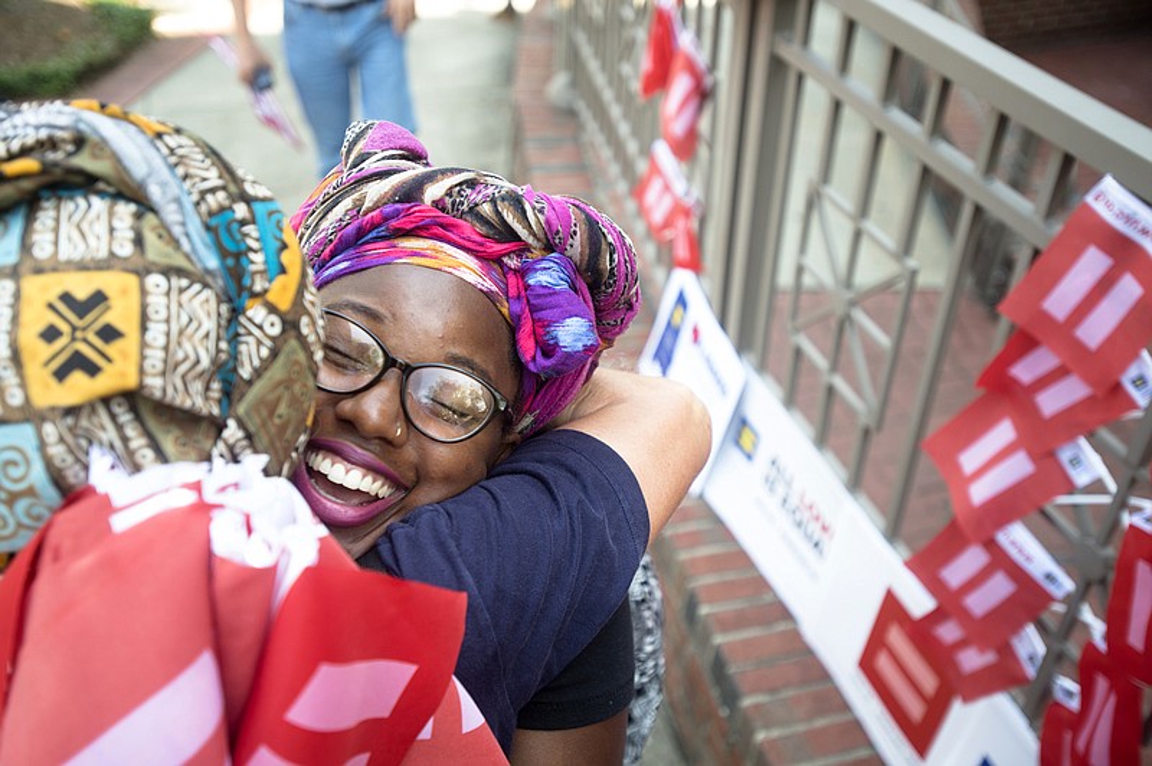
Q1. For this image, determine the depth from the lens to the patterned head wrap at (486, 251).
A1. 1.30 meters.

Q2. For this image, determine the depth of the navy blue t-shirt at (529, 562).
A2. 1.17 meters.

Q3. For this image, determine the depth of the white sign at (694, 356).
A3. 2.08 meters.

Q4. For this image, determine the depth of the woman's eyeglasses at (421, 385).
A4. 1.27 meters.

